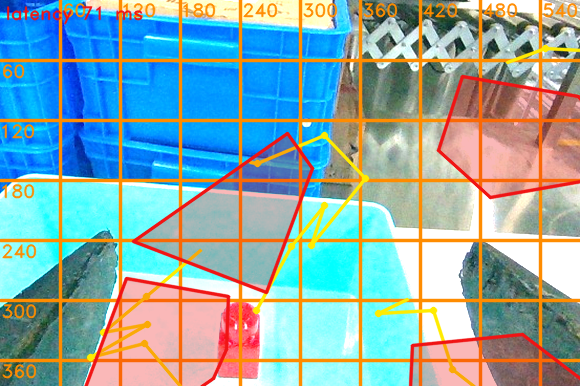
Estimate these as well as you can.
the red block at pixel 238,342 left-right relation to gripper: left
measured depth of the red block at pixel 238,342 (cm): 29.6
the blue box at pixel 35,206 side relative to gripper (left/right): left
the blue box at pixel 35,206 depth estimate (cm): 36.7
